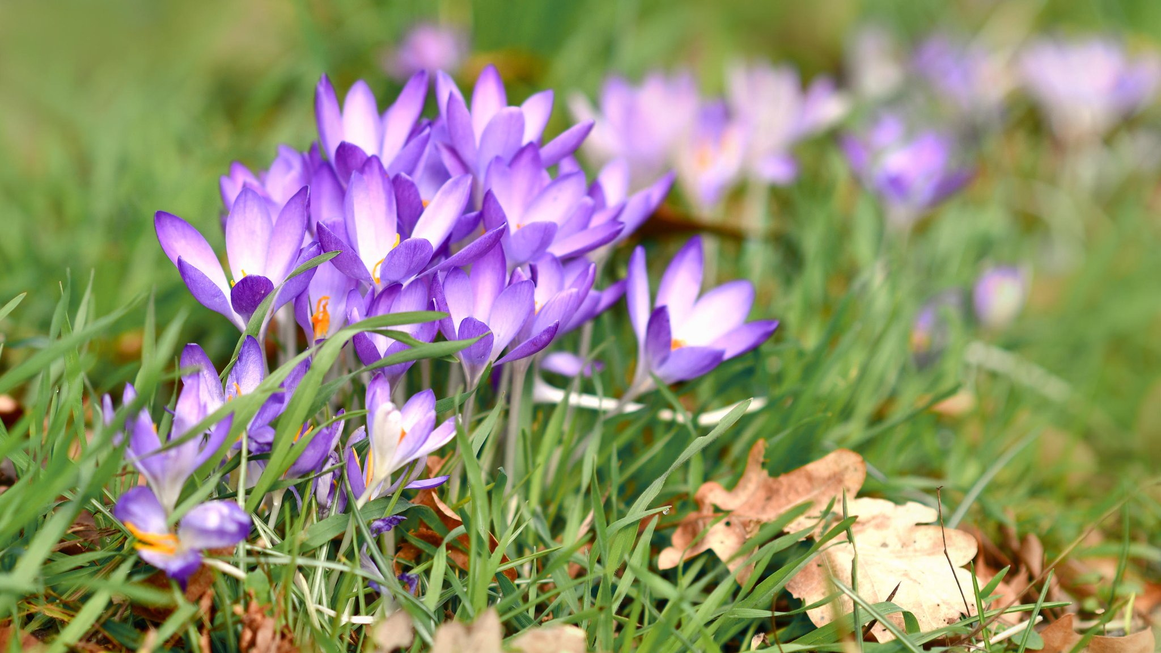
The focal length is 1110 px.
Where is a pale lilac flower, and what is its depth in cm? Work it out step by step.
Pixel: (689, 320)
Edge pixels: (630, 308), (771, 333)
Apparent size = √((771 − 630)² + (333 − 308)²) = 143 px
Real size ≈ 4.5 cm
Distance from the camera = focal length × real size / apparent size = 1110 × 4.5 / 143 = 34.9 cm
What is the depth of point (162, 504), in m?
0.28
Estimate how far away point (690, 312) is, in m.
0.36
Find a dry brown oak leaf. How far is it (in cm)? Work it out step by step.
Pixel: (762, 505)
Edge pixels: (657, 559), (861, 459)
Apparent size = √((861 − 657)² + (559 − 459)²) = 227 px
Real size ≈ 7.3 cm
Distance from the camera = focal length × real size / apparent size = 1110 × 7.3 / 227 = 35.7 cm
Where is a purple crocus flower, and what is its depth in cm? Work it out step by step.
Pixel: (183, 420)
Edge pixels: (157, 500), (208, 358)
Apparent size = √((208 − 157)² + (500 − 358)²) = 151 px
Real size ≈ 3.7 cm
Distance from the camera = focal length × real size / apparent size = 1110 × 3.7 / 151 = 27.2 cm
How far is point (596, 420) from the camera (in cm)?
38.1
